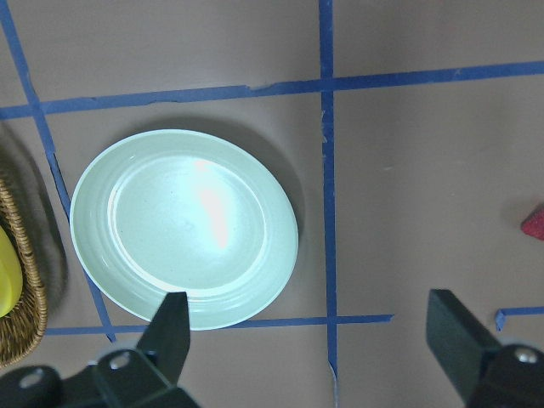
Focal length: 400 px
Q1. In which direction and by how much should the end effector translate sideways to align with the plate at (178, 212)?
A1. 104 mm to the left.

